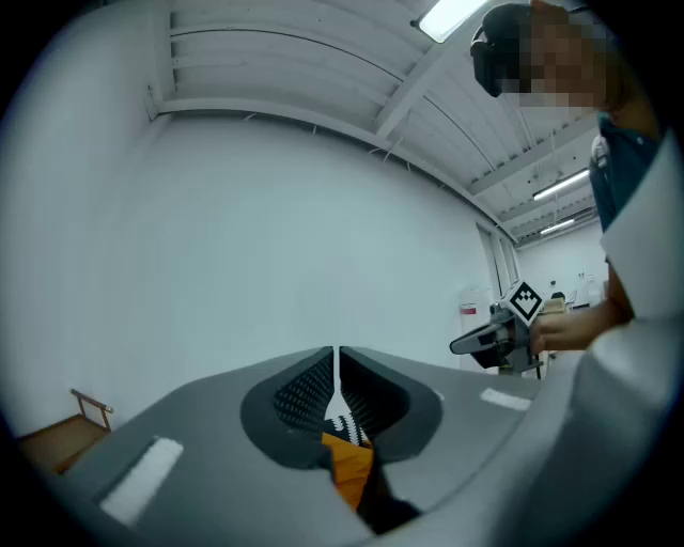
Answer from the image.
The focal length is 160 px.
* **camera range to the spot at <296, 191> (millimetres):** 955
* **camera range to the spot at <319, 123> (millimetres):** 1072
* **camera range to the spot at <306, 124> (millimetres):** 1148
* **camera range to the spot at <395, 141> (millimetres):** 1372
* **camera range to the spot at <407, 167> (millimetres):** 1612
* **camera range to the spot at <440, 363> (millimetres):** 1127
